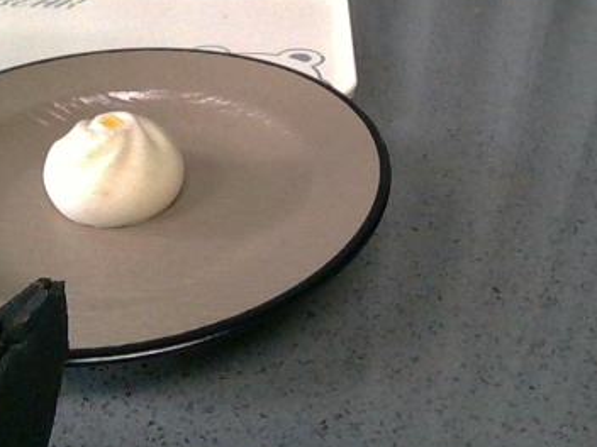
Prompt: Tell me how wide the bun is.
Response: approx. 59 mm

Prompt: Looking at this photo, what's the depth of the bun?
Response: approx. 269 mm

Prompt: How distant is the bun near (x=114, y=171) from the plate near (x=289, y=207)?
Response: approx. 74 mm

